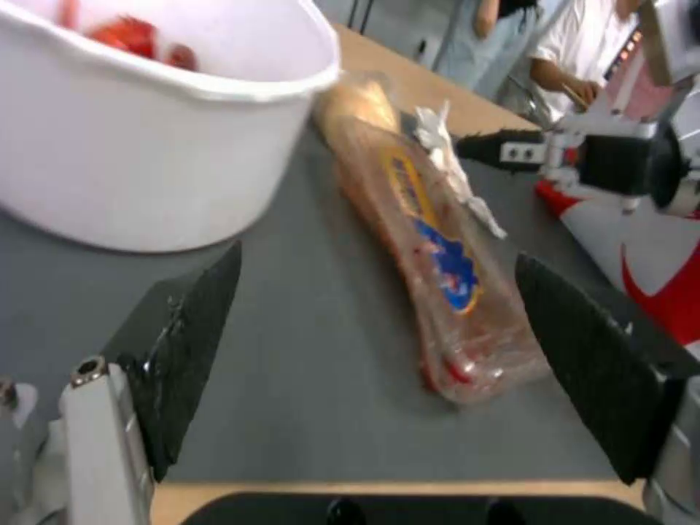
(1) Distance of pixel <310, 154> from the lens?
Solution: approx. 33.3 cm
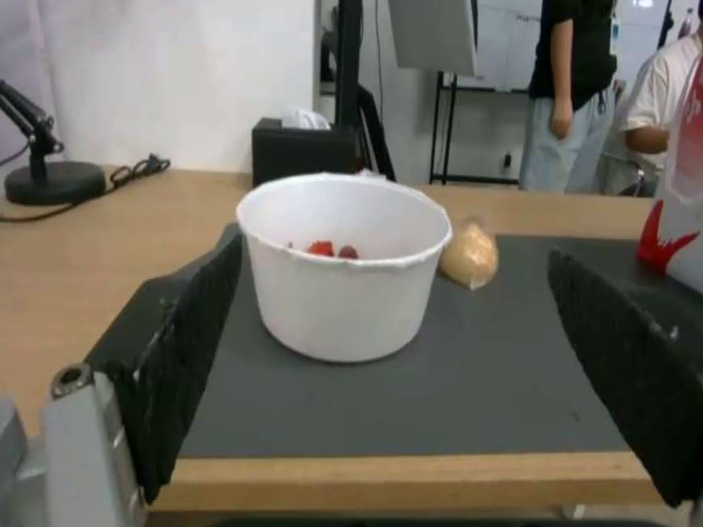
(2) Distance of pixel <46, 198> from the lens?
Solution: approx. 67.1 cm
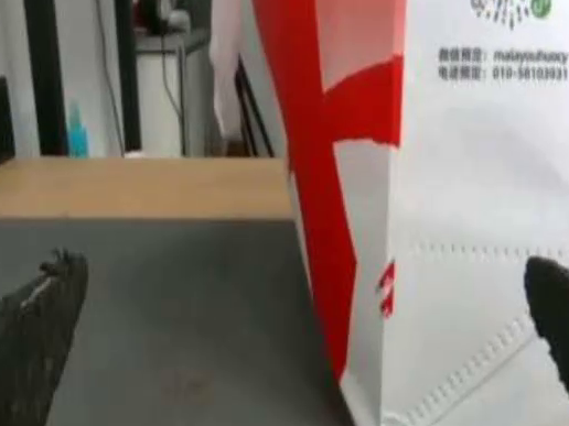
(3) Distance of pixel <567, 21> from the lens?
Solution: approx. 24.7 cm
